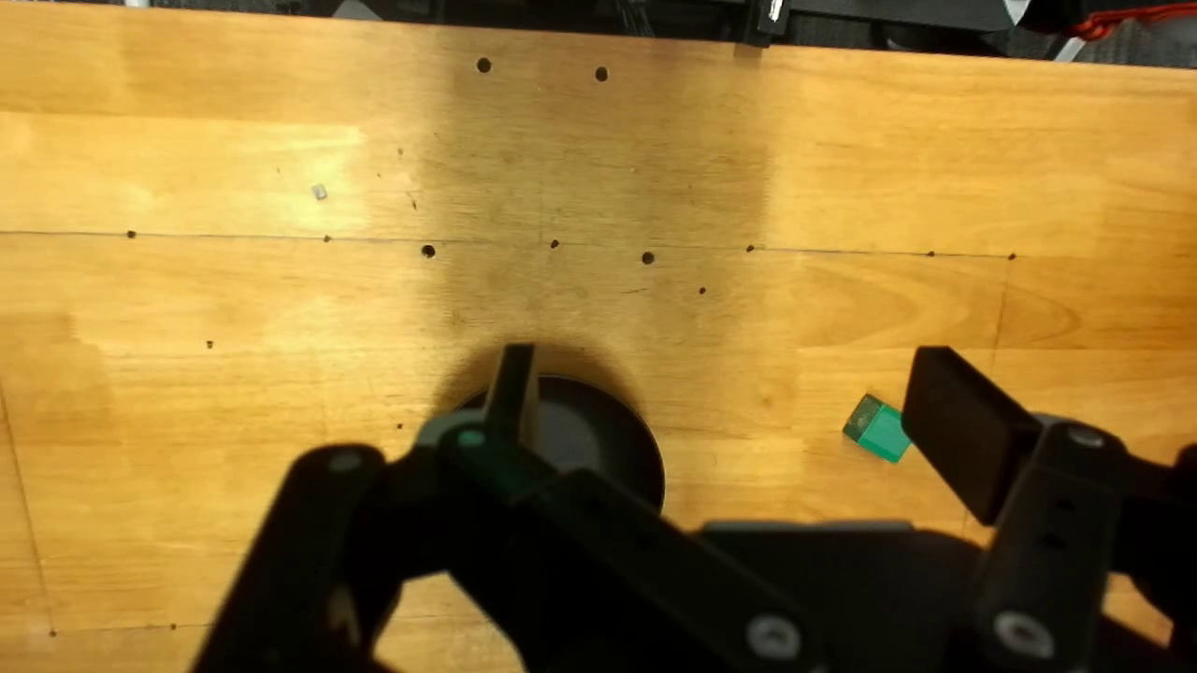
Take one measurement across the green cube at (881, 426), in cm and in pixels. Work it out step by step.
Physical size ≈ 3.8 cm
Edge pixels: (868, 449), (893, 407)
Apparent size = sqrt((893 - 868)^2 + (449 - 407)^2) = 49 px
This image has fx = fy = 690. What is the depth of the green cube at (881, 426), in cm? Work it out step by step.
Depth = focal length * physical size / apparent size = 690 * 3.8 / 49 = 53.5 cm
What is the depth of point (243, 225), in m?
0.476
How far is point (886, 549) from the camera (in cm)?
9.1
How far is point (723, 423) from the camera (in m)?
0.542
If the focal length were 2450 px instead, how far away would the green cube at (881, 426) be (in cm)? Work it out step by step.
Depth = focal length * physical size / apparent size = 2450 * 3.8 / 49 = 190.0 cm
